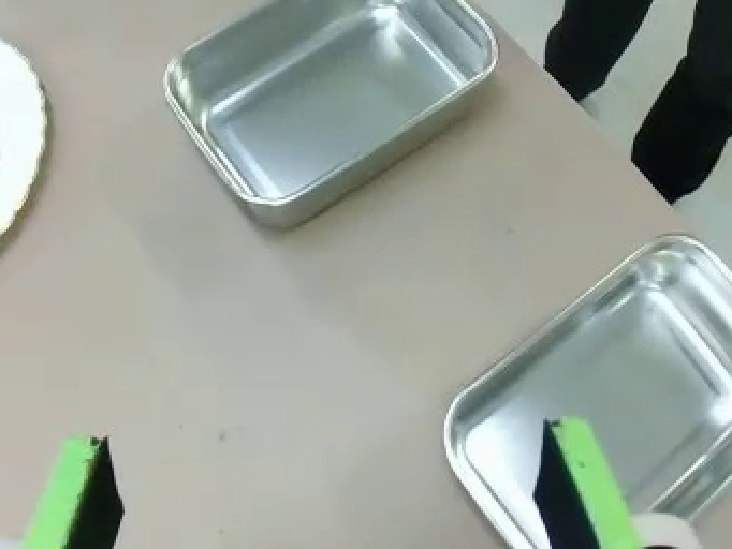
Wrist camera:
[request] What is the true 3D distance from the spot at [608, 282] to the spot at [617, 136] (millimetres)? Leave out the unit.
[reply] 1154
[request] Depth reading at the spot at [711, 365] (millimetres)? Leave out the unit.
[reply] 431
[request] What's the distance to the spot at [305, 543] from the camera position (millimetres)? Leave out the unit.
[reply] 407
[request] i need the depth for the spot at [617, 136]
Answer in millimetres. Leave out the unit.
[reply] 1458
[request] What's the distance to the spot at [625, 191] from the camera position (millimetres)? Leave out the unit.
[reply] 472
